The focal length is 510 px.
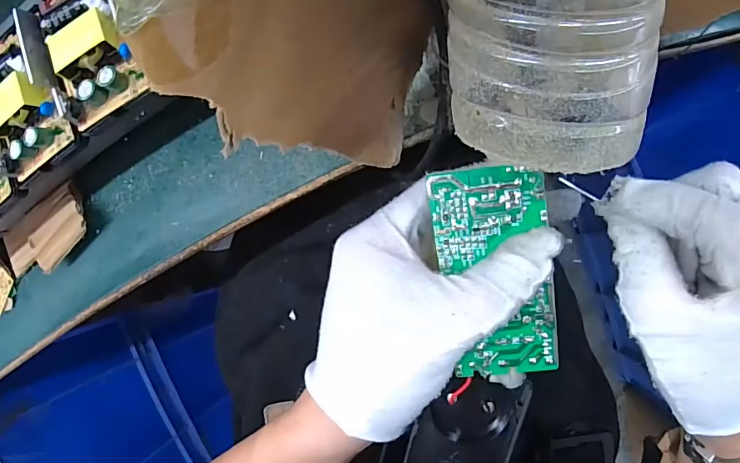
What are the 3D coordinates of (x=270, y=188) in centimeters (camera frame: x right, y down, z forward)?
(-5.5, -2.5, 28.3)

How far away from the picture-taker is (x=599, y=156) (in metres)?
0.141

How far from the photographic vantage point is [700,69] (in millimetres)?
352

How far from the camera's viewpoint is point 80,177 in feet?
0.972

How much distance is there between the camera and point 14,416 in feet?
1.394

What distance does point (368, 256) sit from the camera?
0.675 ft

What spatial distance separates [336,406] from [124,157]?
21.0 centimetres

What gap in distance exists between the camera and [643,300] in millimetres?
154

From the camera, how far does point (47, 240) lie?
0.285 meters

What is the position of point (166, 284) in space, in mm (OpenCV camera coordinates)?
(-363, 82, 857)

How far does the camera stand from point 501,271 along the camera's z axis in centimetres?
17.7

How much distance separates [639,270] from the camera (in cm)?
15.6

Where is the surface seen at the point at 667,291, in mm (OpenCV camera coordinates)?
(100, 17, 150)
